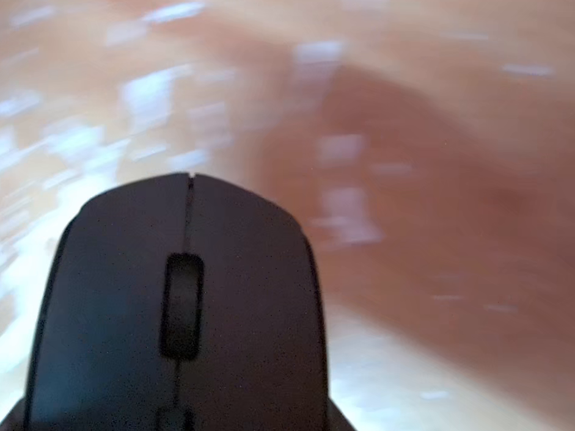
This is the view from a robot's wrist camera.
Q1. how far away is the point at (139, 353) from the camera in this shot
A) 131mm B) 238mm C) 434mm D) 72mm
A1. D

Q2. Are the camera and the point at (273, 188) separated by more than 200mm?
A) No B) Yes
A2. A

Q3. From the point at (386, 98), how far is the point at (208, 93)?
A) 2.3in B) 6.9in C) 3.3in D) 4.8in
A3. A

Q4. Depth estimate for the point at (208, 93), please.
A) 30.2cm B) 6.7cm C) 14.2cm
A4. C

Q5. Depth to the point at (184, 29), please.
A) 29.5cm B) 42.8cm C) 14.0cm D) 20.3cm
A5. C

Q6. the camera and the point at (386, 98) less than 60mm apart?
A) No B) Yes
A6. A

